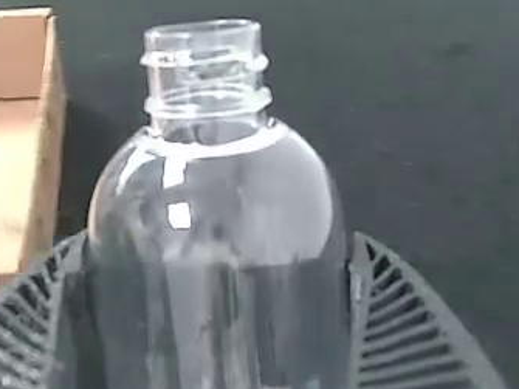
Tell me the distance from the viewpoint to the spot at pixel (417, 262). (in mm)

281

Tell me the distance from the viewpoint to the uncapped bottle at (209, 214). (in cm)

10.5

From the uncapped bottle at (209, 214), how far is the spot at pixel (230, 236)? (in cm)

0.4

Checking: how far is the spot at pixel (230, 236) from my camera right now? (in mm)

105

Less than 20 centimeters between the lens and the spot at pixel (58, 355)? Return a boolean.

True

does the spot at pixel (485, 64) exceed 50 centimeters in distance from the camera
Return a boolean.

False

